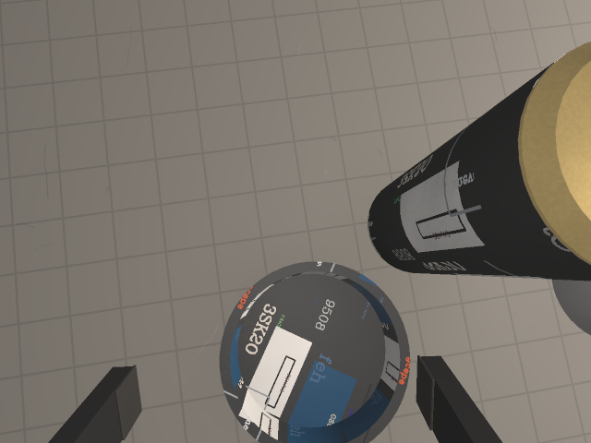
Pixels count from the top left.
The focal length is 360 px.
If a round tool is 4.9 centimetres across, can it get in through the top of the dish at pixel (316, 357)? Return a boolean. true
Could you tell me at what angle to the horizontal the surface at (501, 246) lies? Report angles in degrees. 90
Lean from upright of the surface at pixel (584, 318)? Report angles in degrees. 2
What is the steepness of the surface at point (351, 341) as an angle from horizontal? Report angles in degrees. 0
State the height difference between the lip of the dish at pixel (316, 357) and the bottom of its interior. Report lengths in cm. 1.9
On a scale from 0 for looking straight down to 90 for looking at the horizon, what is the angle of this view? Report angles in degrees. 8
